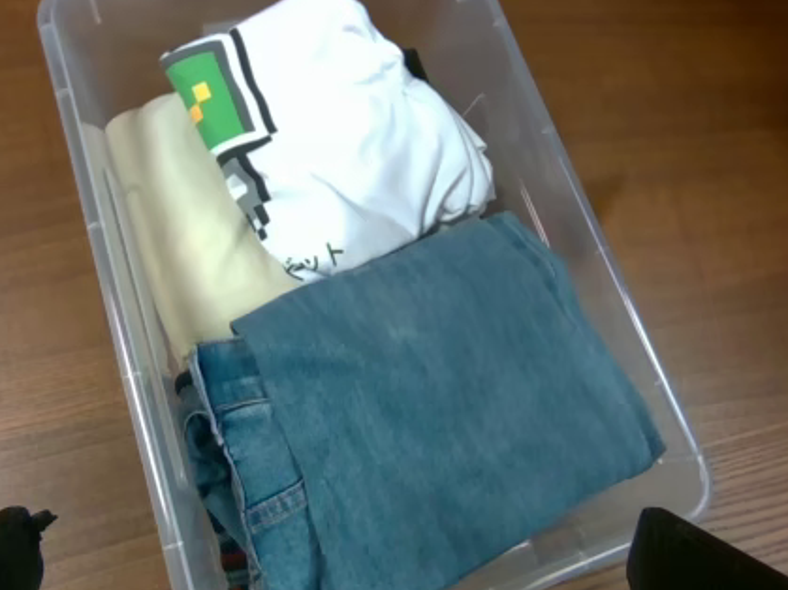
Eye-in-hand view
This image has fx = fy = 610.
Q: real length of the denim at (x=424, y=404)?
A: Roughly 23.7 centimeters
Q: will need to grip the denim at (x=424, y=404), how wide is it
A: Roughly 16.8 centimeters
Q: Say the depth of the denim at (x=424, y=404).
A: Roughly 32.3 centimeters
